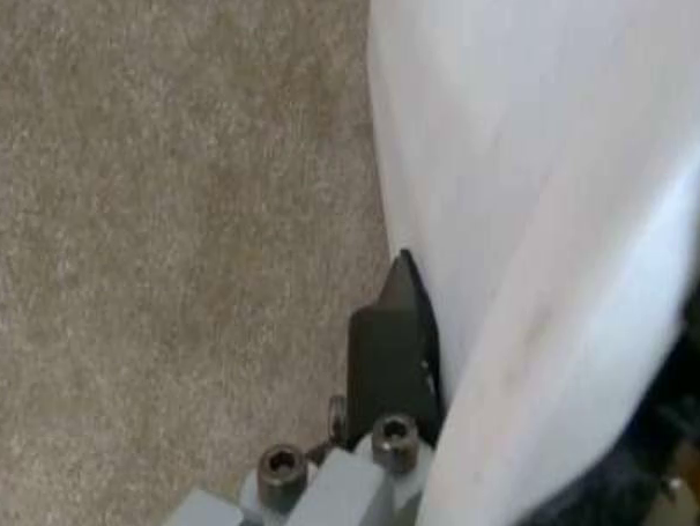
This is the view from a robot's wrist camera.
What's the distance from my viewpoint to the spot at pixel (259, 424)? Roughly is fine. 32 centimeters or so.
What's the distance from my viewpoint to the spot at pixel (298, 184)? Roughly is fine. 34 centimeters or so.
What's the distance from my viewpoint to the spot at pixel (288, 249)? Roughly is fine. 33 centimeters or so.
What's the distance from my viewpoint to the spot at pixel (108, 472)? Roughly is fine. 29 centimeters or so.
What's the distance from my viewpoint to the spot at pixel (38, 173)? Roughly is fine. 28 centimeters or so.
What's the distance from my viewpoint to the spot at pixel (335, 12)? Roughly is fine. 35 centimeters or so.
